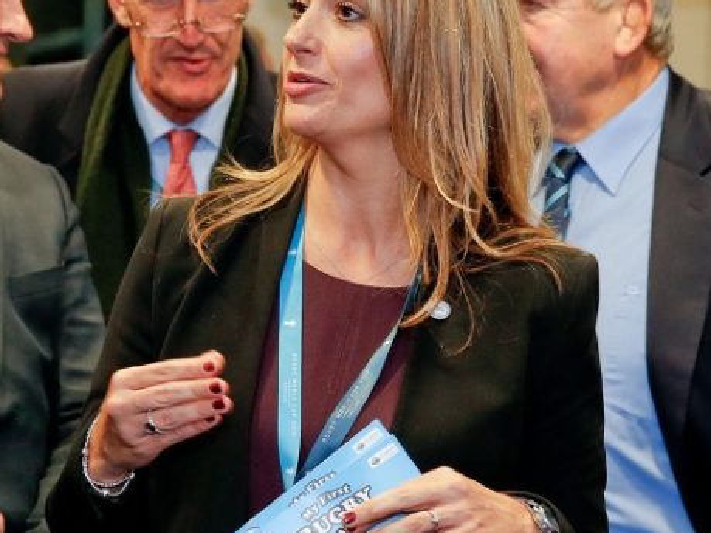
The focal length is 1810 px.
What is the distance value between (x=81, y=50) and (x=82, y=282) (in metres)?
7.13

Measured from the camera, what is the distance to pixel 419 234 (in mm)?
2099

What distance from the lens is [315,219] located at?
2160mm

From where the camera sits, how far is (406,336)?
2.04m

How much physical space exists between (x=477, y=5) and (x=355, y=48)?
15 centimetres

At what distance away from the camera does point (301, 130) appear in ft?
6.97

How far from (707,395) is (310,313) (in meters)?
0.79

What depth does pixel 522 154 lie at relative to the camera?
7.16 feet

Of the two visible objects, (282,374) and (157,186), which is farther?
(157,186)

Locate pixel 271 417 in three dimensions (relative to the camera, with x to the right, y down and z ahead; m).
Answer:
(-0.09, 0.17, 2.00)

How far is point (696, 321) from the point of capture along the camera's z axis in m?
2.62

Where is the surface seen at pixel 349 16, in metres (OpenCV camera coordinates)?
(-0.01, -0.29, 2.14)

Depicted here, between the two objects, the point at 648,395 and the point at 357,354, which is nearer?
the point at 357,354

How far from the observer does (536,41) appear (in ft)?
9.40

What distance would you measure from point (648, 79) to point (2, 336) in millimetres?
1111

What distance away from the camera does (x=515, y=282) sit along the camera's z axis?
207 cm

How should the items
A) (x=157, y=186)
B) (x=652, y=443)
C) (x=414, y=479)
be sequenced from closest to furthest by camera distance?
(x=414, y=479)
(x=652, y=443)
(x=157, y=186)

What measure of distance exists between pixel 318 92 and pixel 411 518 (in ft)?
1.77

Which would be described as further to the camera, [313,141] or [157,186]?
[157,186]

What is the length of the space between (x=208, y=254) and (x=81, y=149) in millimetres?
1161

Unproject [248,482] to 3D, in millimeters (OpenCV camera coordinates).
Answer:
(-117, 236, 1986)

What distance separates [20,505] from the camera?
2508 millimetres

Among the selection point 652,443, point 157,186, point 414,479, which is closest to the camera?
point 414,479
